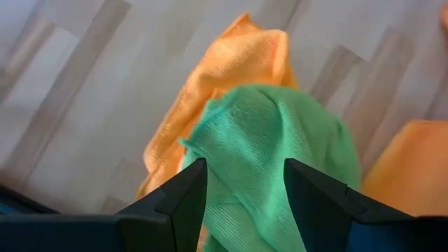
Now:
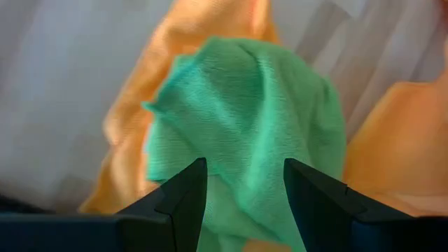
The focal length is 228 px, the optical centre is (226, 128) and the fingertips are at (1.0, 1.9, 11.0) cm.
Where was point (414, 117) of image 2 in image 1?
[429, 154]
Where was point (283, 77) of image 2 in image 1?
[300, 118]
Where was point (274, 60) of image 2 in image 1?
[291, 104]
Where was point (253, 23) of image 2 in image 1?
[273, 70]
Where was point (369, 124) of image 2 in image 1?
[383, 160]
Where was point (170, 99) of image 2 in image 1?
[201, 137]
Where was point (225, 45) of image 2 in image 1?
[249, 92]
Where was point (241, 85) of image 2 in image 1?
[262, 126]
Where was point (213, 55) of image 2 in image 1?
[239, 101]
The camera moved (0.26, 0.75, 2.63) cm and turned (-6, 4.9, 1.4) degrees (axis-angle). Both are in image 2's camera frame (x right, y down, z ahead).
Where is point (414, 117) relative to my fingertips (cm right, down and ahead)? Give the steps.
Match in image 1: (429, 154)
Lens distortion: small
Corrected for the turn = (429, 154) rotated by (6, -4.9, -1.4) degrees = (396, 125)
Shift in x = 396 − 414 = -18 px
Pixels from centre = 396 − 226 = 170 px
Depth = (focal length × move right − pixels from centre × move ahead) ÷ shift = (228 × 0.26 − 170 × 2.63) ÷ (-18) = (59.28 − 447.1) ÷ (-18) = -387.82 ÷ (-18) = 21.5 cm
Right of the camera ≈ 18.0 cm
Down from the camera ≈ -1.1 cm
From the fingertips = (right, down, depth) − fingertips = (18.0, -1.1, 21.5) − (1.0, 1.9, 11.0) = (17.0, -3.0, 10.5) cm
Between the fingers? no
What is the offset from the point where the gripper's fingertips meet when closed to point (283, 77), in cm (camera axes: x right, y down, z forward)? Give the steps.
Match in image 1: (300, 118)
Lens distortion: small
Corrected for the turn = (300, 118) rotated by (6, -4.9, -1.4) degrees = (279, 93)
Shift in y = 93 − 77 = 16 px
Pixels from centre = 93 − 128 = -35 px
Depth = (focal length × move down − pixels from centre × move ahead) ÷ shift = (228 × 0.75 − (-35) × 2.63) ÷ 16 = (171 − (-92.05)) ÷ 16 = 263.05 ÷ 16 = 16.4 cm
Right of the camera = (x − centre x) × depth ÷ focal length = (283 − 226) × 16.4 ÷ 228 = 4.1 cm
Down from the camera = (y − centre y) × depth ÷ focal length = (77 − 128) × 16.4 ÷ 228 = -3.7 cm
From the fingertips = (right, down, depth) − fingertips = (4.1, -3.7, 16.4) − (1.0, 1.9, 11.0) = (3.1, -5.6, 5.4) cm
Between the fingers? no
